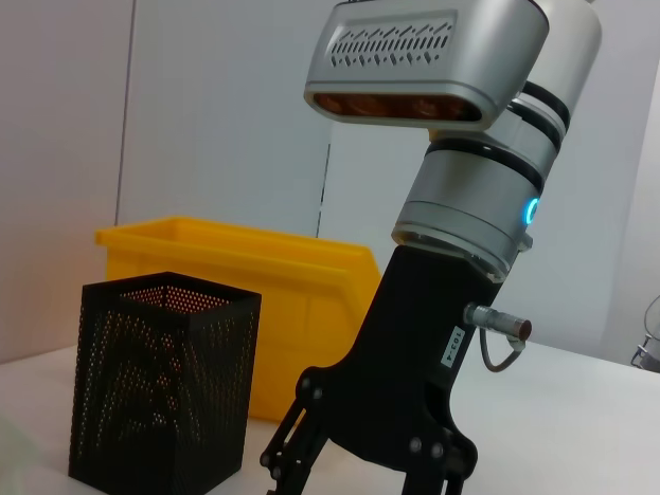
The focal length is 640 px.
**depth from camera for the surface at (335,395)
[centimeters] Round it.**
28 centimeters

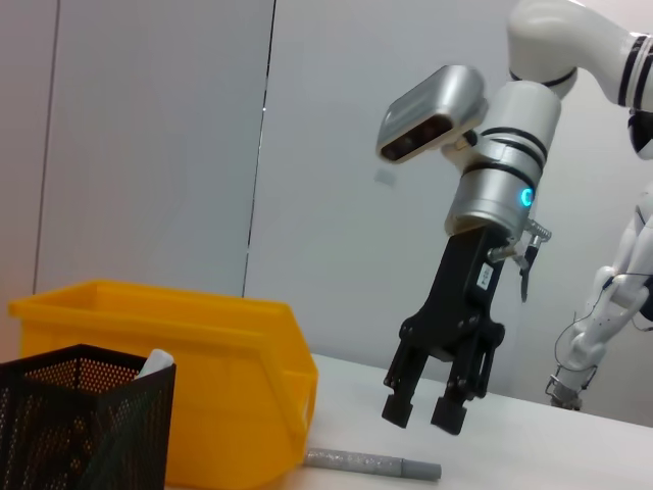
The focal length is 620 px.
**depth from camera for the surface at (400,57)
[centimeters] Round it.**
87 centimeters

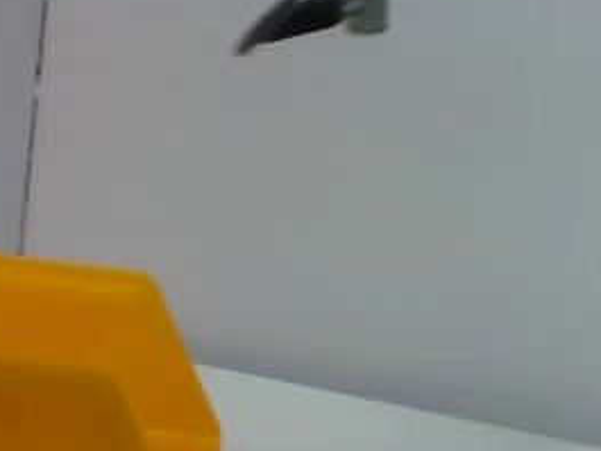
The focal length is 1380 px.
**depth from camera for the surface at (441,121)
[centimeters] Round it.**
85 centimeters

